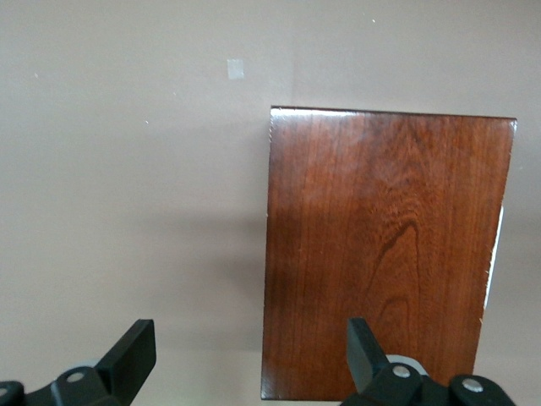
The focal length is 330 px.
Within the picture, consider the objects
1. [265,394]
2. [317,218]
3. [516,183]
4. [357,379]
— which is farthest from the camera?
[516,183]

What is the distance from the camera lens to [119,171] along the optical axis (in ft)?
1.799

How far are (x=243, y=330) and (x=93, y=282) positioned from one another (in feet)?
0.937

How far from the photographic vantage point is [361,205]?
351mm

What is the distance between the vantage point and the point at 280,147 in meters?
0.338

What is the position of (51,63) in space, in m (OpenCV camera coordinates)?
(-0.351, -0.228, 0.515)

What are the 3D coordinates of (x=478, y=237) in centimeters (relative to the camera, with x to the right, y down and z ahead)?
(22.8, 3.4, 36.0)

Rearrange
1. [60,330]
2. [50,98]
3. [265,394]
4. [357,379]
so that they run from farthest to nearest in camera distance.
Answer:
1. [60,330]
2. [50,98]
3. [265,394]
4. [357,379]

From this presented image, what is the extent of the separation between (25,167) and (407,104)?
644mm

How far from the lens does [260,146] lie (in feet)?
1.788

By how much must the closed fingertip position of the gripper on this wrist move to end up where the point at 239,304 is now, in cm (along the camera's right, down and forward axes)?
(-5.1, 11.7, 43.2)

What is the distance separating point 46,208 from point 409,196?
0.576 meters

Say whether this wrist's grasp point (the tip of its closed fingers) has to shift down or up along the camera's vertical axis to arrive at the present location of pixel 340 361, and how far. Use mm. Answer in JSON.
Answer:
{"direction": "down", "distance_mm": 122}

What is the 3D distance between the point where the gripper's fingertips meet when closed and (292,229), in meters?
0.196

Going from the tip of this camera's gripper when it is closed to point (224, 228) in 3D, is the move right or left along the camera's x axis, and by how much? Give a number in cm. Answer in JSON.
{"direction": "left", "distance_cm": 7.4}

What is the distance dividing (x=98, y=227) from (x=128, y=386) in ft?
1.663

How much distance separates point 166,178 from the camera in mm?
552

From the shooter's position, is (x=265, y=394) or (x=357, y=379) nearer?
(x=357, y=379)

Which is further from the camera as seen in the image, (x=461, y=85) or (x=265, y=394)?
(x=461, y=85)

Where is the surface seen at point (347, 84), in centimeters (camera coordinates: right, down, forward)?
(11.9, -19.8, 52.8)

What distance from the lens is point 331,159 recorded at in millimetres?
342

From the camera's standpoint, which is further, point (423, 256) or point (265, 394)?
point (265, 394)

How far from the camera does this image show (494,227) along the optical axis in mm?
358

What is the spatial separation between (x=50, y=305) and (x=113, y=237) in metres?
0.182

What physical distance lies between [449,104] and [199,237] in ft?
1.563

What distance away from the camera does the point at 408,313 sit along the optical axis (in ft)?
1.236

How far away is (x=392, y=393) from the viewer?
95mm
